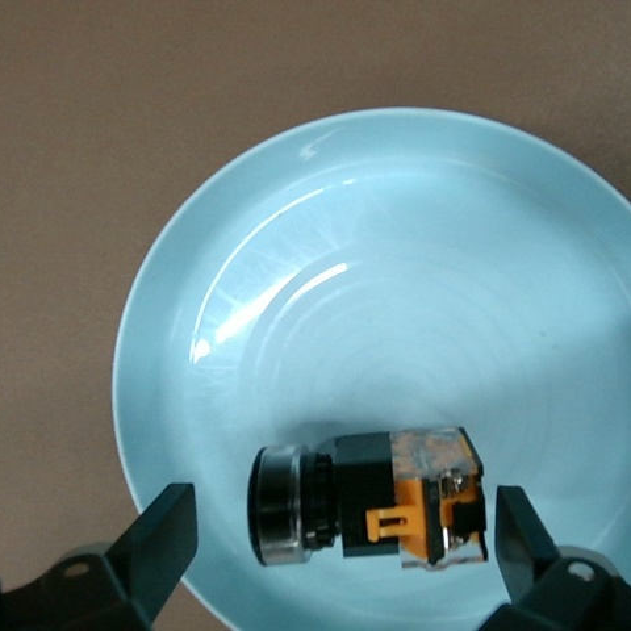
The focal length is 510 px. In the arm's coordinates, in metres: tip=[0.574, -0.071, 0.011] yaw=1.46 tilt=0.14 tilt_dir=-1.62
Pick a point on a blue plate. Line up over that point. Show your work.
Blue plate: at (387, 268)
Spot straight below the gripper: (345, 513)
Offset right in the image: about 0.013 m
Offset up in the image: about 0.079 m
Image right, in the arm's axes = (cos(yaw), sin(yaw)) = (cos(1.46), sin(1.46)) = (0.111, 0.994)
Image up, in the arm's axes = (-sin(yaw), cos(yaw)) = (-0.994, 0.111)
Move = offset right * image right + offset up * image up = 0.013 * (0.111, 0.994) + 0.079 * (-0.994, 0.111) = (-0.077, 0.022) m
Target = tip + move = (0.574, -0.071) + (-0.077, 0.022) = (0.497, -0.049) m
Length of the move = sqrt((-0.077)^2 + 0.022^2) = 0.080 m
Already lined up (within 0.02 m)? 0.080 >= 0.02, so no
